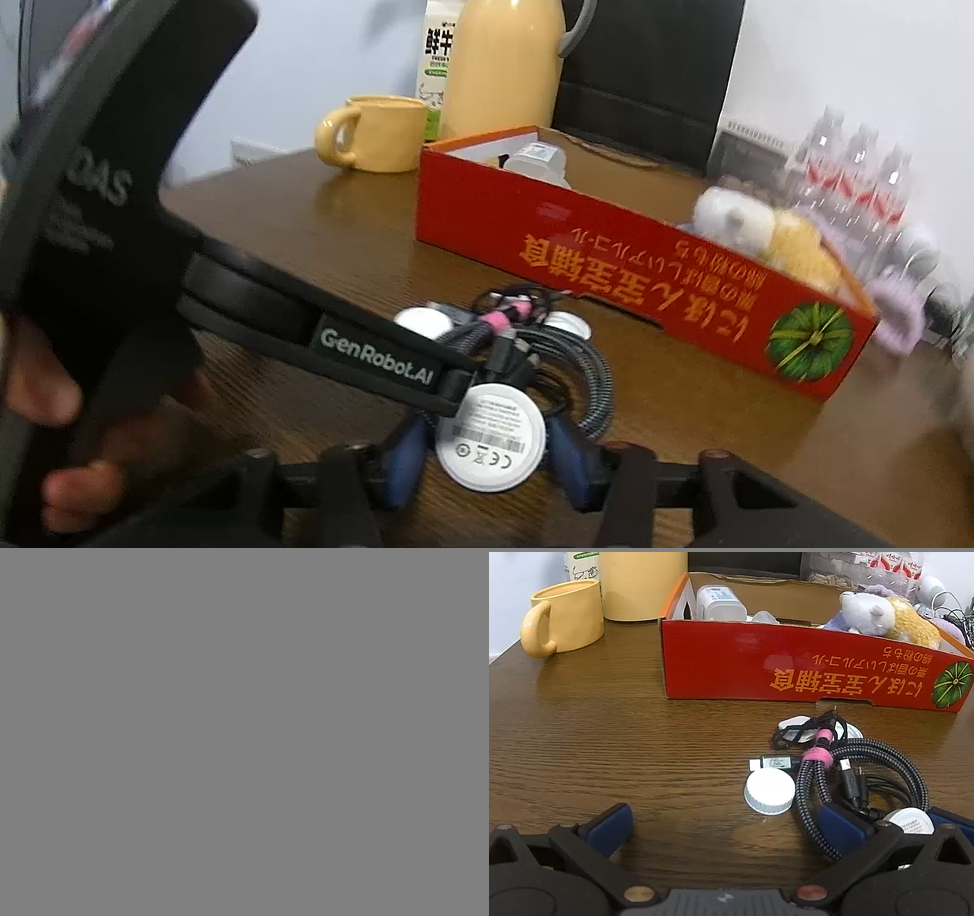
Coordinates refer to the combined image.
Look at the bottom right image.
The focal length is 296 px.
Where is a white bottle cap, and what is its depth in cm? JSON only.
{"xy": [770, 790], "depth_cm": 16.7}
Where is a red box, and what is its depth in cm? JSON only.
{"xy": [807, 669], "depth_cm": 23.0}
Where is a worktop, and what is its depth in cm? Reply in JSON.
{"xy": [570, 748], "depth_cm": 19.7}
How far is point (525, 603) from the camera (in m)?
0.60
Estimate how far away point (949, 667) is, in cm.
22.6
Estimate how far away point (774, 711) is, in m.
0.24
